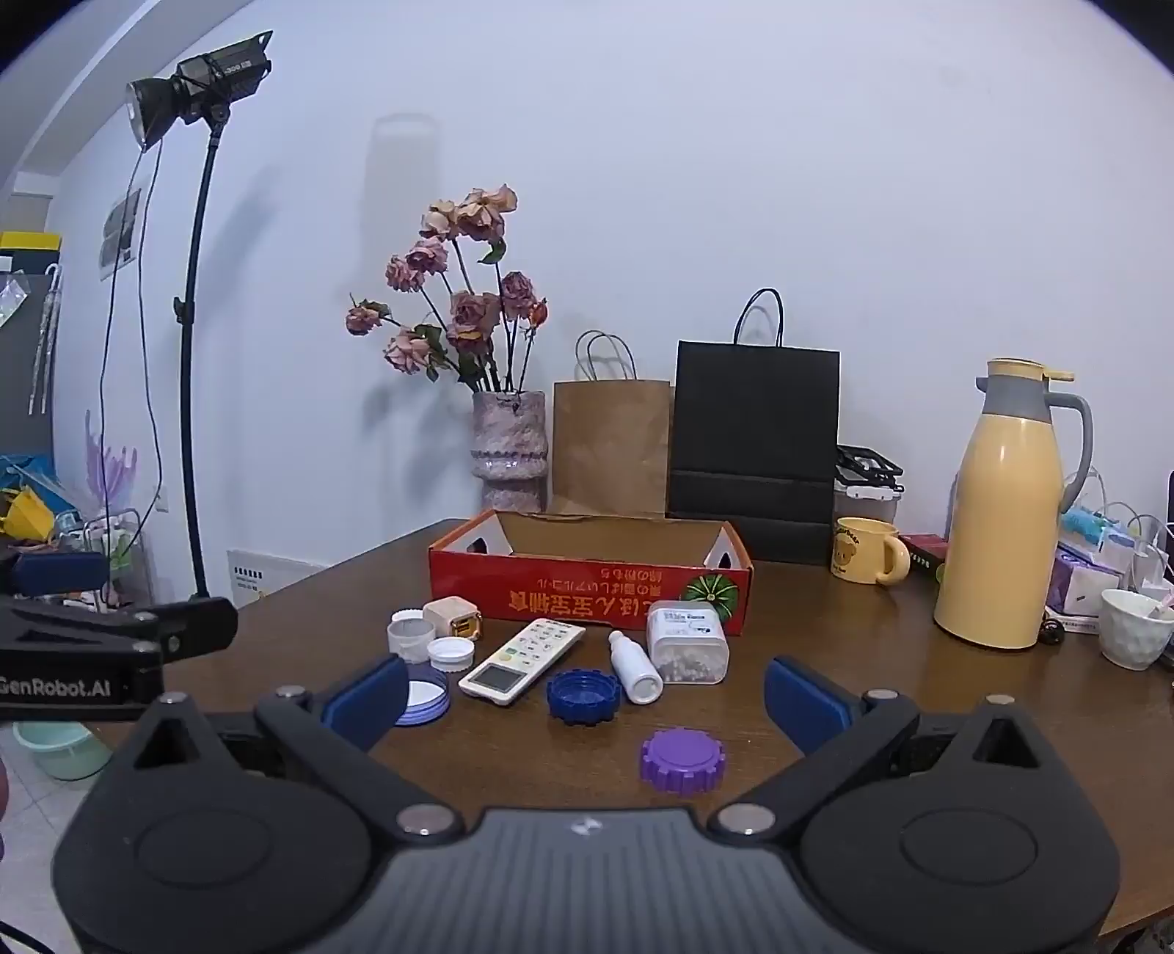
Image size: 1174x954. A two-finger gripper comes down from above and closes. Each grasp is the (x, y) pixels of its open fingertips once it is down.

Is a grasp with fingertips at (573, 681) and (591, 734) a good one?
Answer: Yes

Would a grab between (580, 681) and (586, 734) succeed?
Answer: Yes

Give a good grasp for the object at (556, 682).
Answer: [[534, 715], [633, 711]]

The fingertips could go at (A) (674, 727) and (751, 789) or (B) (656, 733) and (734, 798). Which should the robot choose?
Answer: B

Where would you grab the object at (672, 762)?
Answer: [[624, 760], [737, 772]]

